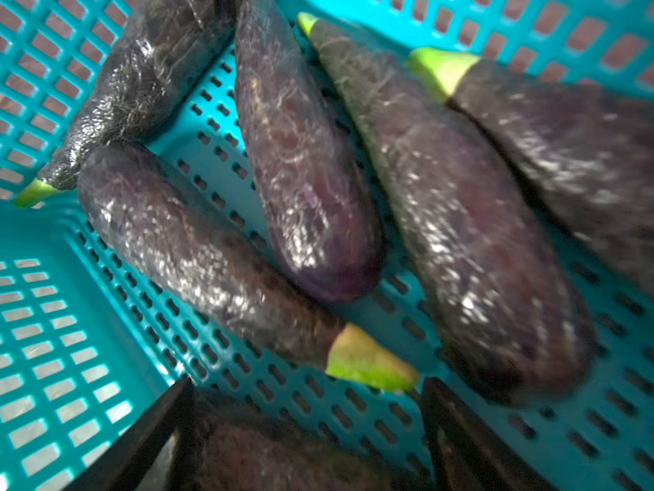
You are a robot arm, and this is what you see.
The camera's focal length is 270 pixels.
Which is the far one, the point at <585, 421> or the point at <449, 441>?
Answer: the point at <585, 421>
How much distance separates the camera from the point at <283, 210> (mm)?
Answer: roughly 91 mm
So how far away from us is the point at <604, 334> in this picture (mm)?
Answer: roughly 102 mm
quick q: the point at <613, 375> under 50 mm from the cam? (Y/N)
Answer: N
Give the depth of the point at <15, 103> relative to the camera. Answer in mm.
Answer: roughly 129 mm
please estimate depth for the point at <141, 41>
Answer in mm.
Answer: roughly 116 mm
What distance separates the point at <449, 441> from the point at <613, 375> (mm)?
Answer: roughly 67 mm
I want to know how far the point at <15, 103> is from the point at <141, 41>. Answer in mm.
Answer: roughly 81 mm
